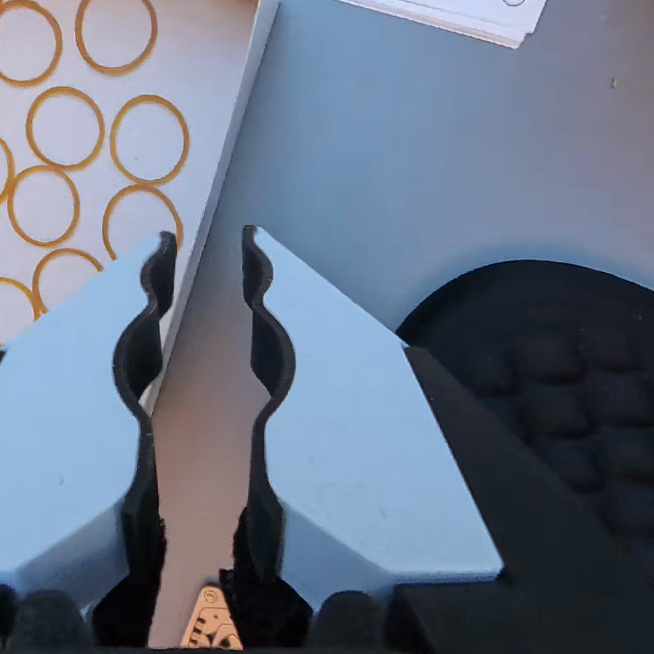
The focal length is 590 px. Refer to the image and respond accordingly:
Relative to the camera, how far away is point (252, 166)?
18.3 centimetres

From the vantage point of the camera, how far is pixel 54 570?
63 millimetres

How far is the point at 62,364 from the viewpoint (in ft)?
0.28

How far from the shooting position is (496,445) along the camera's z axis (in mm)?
85

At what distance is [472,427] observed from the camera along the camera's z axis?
0.287ft

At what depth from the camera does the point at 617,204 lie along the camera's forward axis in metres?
0.18

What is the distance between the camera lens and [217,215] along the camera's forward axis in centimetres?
18.6

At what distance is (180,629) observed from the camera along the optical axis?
0.22 metres

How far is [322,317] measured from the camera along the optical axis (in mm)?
104
